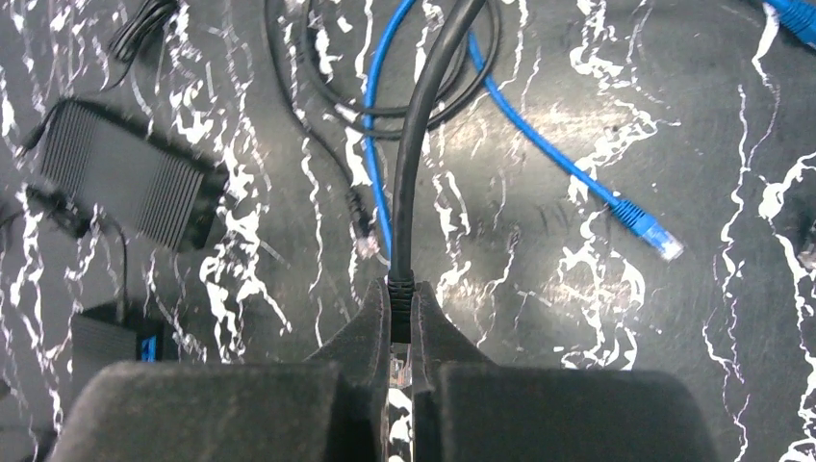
Input: What does the black power adapter block at pixel x=120, y=170 measure lengthwise? A rough figure will do.
Output: 144mm
